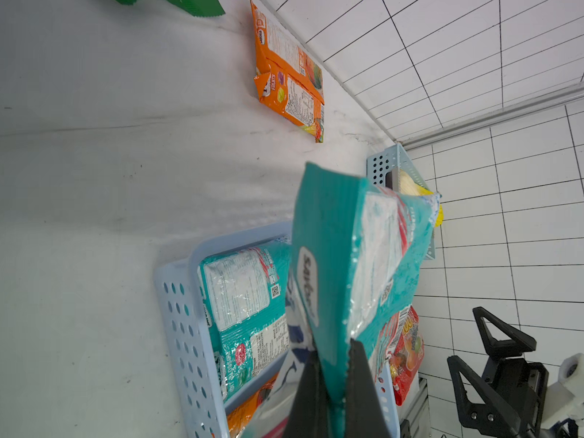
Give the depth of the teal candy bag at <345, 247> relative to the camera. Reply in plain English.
About 6.9 cm.

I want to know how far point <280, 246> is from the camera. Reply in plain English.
Roughly 29.6 cm from the viewpoint.

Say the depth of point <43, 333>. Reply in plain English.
Maybe 18.0 cm.

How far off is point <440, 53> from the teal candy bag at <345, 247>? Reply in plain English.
Estimated: 59.2 cm.

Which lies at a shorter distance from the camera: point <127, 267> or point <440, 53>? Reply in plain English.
point <127, 267>

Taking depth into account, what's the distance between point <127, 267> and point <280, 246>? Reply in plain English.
Just about 14.4 cm.

